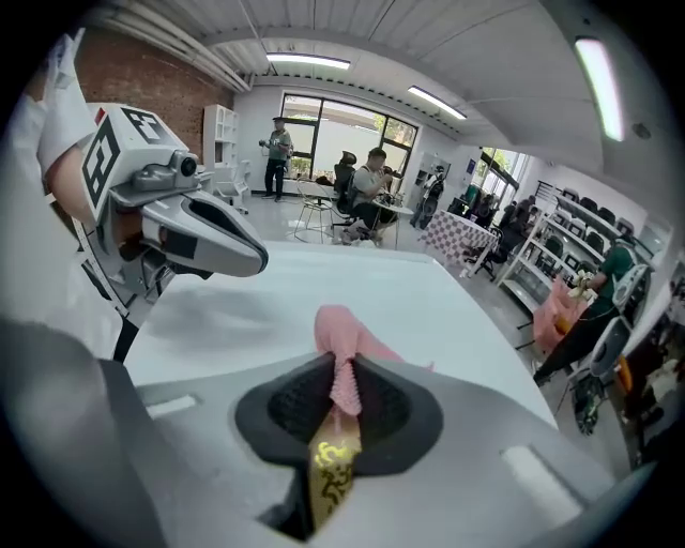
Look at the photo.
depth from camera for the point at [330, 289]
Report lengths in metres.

about 0.28 m

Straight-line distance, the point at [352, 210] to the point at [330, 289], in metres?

about 2.17 m

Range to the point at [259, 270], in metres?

about 0.13 m

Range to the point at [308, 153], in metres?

about 3.54 m

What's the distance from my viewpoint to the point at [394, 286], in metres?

about 0.32 m

